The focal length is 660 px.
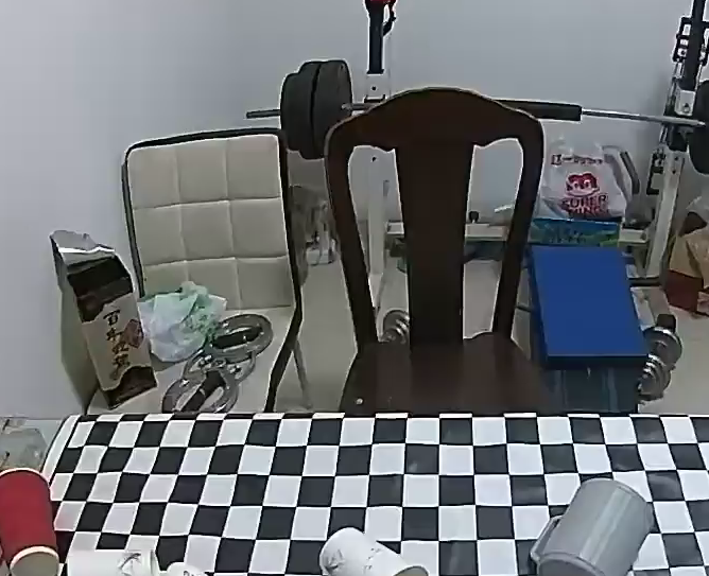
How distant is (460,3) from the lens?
7.058ft

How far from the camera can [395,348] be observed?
1492 millimetres

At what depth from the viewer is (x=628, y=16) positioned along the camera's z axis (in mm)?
2062

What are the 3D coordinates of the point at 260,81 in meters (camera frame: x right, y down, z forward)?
(-0.385, -0.789, 2.390)

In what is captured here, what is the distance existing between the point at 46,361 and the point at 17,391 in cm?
11.7

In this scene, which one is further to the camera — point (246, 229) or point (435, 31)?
point (435, 31)

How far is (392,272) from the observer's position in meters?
2.554

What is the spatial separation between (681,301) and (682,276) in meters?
0.102

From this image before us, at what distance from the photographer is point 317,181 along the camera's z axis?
2.510 m

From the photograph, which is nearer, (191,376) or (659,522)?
(659,522)

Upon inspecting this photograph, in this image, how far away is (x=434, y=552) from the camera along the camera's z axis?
640 millimetres

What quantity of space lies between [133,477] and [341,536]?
0.327 m

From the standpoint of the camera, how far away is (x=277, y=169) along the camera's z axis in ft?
4.952

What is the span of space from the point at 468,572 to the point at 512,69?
2013 millimetres

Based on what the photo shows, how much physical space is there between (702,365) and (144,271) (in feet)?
5.672

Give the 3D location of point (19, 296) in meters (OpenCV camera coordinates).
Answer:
(-0.670, -0.018, 1.175)

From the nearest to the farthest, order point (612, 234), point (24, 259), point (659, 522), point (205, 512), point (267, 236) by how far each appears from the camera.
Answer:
point (659, 522) → point (205, 512) → point (24, 259) → point (267, 236) → point (612, 234)

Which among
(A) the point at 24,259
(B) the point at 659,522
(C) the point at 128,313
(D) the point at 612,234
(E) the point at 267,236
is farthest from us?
(D) the point at 612,234

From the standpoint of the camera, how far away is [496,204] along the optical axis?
2.546 meters

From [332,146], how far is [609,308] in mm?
1028

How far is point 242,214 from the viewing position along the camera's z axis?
1560 millimetres

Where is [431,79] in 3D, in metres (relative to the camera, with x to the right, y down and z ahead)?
(0.244, -0.774, 2.312)

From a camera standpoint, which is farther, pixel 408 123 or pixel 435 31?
pixel 435 31
